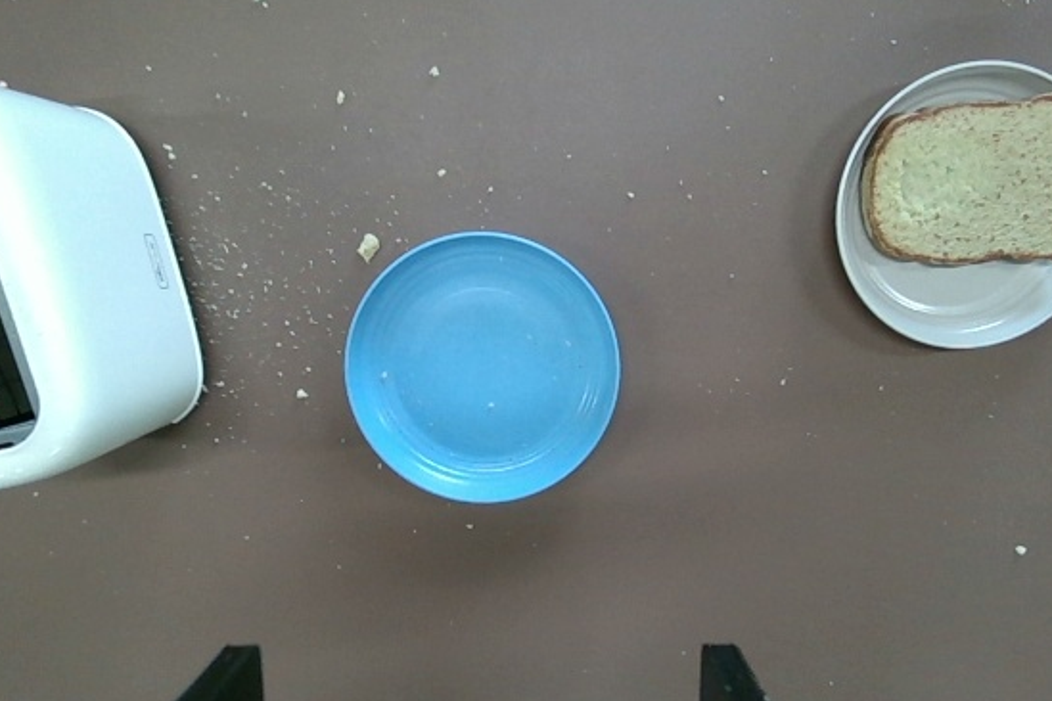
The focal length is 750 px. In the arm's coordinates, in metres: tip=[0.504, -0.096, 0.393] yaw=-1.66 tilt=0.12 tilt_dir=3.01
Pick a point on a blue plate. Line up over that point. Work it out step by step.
Blue plate: pixel (483, 364)
Spot straight below the gripper: (519, 352)
Error right in the picture ~ -0.026 m
Error up in the picture ~ -0.008 m
Picture right, in the arm's axes = (cos(yaw), sin(yaw)) = (cos(-1.66), sin(-1.66)) = (-0.089, -0.996)
Picture up, in the arm's axes = (-sin(yaw), cos(yaw)) = (0.996, -0.089)
Move = error right * picture right + error up * picture up = -0.026 * (-0.089, -0.996) + (-0.008) * (0.996, -0.089) = (-0.006, 0.027) m
New position = tip + move = (0.504, -0.096) + (-0.006, 0.027) = (0.498, -0.069) m
Distance to move = sqrt((-0.006)**2 + 0.027**2) = 0.028 m
Lined up to begin with (within 0.02 m)? 0.028 >= 0.02, so no
